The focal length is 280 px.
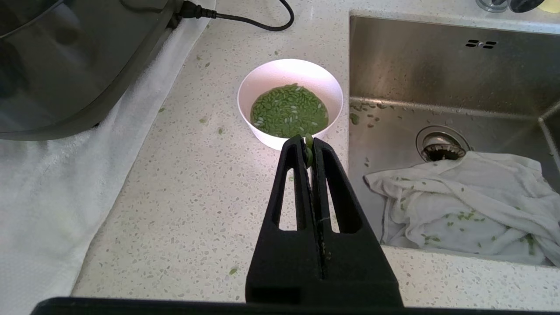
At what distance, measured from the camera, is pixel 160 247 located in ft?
1.00

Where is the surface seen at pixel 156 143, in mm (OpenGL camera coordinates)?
(-163, 20, -370)

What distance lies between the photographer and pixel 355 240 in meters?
0.08

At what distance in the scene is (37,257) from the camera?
29.9 centimetres

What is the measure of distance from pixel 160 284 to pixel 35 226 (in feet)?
0.54

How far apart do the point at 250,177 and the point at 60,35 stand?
0.727 ft

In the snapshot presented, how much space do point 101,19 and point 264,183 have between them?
0.23m

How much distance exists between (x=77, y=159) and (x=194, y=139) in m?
0.14

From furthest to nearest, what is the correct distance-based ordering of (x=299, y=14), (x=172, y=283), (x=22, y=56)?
(x=299, y=14) > (x=172, y=283) > (x=22, y=56)

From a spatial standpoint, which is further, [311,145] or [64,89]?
[64,89]

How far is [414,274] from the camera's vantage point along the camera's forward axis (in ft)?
0.90

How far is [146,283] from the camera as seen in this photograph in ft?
0.94

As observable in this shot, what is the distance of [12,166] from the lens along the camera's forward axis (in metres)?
0.35

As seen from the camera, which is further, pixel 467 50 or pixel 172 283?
pixel 467 50

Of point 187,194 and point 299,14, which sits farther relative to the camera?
point 299,14

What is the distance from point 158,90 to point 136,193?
0.519 feet

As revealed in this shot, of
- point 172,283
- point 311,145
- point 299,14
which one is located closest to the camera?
point 311,145

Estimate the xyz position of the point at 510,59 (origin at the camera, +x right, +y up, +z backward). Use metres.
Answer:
(0.453, 0.195, -0.549)

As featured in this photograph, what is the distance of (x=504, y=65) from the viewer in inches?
22.15

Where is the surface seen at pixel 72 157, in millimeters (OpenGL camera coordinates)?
(-260, 1, -351)

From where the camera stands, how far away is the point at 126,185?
0.34m

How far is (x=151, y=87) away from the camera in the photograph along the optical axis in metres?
0.41

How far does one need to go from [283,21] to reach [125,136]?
321 mm
